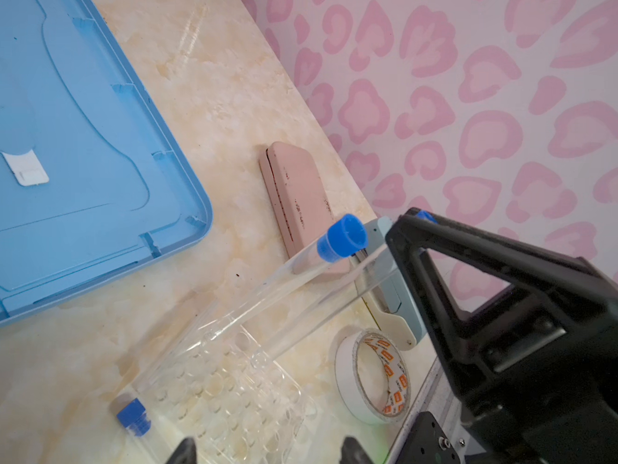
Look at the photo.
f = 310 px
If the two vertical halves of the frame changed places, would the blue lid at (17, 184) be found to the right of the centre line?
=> yes
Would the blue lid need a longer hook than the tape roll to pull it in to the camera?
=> no
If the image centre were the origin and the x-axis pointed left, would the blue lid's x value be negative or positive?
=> positive
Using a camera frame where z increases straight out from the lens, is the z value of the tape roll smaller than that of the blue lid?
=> no
